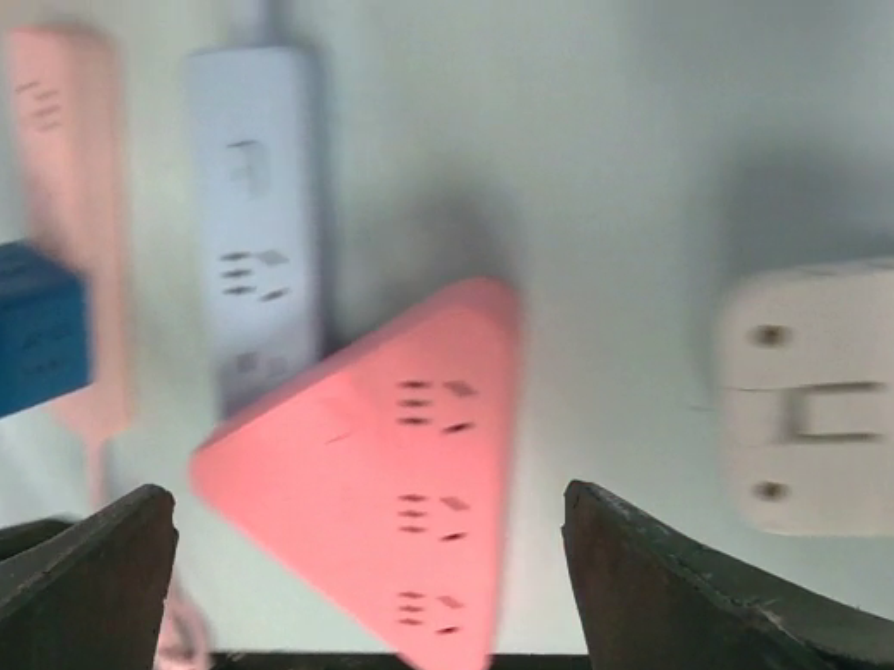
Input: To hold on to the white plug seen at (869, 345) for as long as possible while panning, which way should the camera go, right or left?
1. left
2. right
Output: 2. right
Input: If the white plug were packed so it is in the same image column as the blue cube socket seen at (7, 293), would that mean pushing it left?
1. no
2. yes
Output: 2. yes
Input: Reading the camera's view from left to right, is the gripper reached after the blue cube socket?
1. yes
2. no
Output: 1. yes
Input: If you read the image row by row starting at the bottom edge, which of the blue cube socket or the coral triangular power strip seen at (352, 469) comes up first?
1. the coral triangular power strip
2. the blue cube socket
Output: 1. the coral triangular power strip
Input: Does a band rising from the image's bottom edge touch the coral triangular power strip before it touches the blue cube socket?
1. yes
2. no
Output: 1. yes
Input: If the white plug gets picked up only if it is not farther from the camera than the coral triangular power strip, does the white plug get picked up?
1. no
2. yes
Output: 2. yes
